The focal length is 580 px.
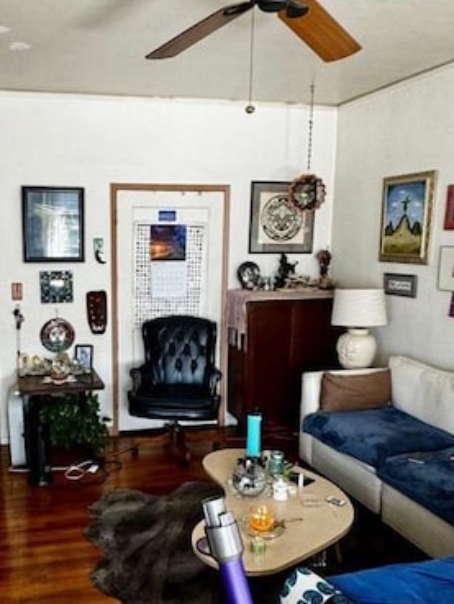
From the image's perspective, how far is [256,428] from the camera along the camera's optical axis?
250 centimetres

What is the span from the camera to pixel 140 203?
4536 millimetres

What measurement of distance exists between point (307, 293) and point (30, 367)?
2.16m

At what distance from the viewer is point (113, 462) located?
4.08 m

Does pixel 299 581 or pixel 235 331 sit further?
pixel 235 331

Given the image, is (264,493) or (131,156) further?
(131,156)

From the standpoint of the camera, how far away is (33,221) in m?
4.19

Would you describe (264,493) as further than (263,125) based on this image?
No

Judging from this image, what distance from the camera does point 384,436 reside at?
3.51 meters

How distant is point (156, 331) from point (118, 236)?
79 cm

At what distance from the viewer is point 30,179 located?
4.18m

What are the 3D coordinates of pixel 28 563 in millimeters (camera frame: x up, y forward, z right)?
(-1307, 2707, -992)

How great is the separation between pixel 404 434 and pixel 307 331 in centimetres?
129

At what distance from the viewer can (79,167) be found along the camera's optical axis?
14.1 feet

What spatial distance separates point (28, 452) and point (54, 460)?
0.24m

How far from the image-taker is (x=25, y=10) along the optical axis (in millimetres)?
2650

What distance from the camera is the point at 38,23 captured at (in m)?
2.82

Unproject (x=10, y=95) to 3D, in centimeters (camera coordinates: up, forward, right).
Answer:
(147, 406, -157)

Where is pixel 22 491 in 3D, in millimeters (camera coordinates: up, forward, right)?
(-1223, 3513, -1324)

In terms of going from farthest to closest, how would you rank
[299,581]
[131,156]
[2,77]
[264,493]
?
[131,156], [2,77], [264,493], [299,581]

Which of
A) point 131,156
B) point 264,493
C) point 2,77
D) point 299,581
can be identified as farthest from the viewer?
point 131,156

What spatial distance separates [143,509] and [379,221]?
274 cm

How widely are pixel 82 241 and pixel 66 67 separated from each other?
1258 mm
